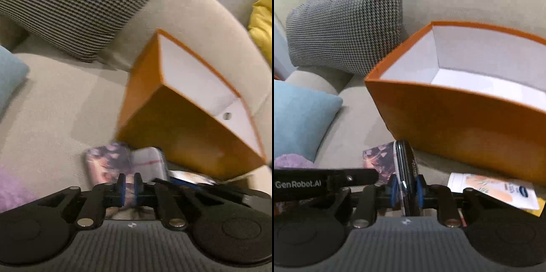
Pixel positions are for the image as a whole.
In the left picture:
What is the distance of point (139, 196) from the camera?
96 mm

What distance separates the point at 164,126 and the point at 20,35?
0.327 meters

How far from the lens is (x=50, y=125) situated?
0.173 meters

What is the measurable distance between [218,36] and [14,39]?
0.449 metres

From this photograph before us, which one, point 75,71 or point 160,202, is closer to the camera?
point 160,202

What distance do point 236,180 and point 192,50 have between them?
0.309 metres

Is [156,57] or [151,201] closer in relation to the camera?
[151,201]

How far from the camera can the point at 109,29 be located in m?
0.220

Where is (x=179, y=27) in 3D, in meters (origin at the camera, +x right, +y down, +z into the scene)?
(0.095, -0.235, 0.271)

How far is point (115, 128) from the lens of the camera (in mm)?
226

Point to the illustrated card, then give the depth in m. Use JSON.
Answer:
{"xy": [104, 165], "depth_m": 0.168}

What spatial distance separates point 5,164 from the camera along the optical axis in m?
0.123

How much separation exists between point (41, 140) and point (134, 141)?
0.121m

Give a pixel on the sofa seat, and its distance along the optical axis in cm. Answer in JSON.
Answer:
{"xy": [58, 117], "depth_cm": 18.3}

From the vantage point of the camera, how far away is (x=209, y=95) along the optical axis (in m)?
0.373

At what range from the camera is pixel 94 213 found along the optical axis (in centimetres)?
6.5

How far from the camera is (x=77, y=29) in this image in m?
0.207

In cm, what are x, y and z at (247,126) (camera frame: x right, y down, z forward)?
(27.8, -2.6, 31.8)

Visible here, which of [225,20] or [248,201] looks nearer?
[248,201]
